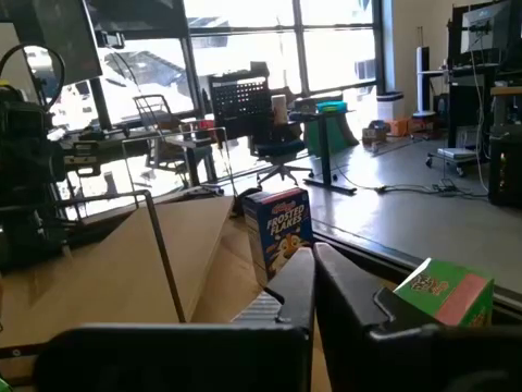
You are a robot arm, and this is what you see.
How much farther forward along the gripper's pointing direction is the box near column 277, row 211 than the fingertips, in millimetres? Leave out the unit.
287
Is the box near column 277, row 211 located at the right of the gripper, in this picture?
no
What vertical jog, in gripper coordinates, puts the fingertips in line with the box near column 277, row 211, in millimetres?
down: 107
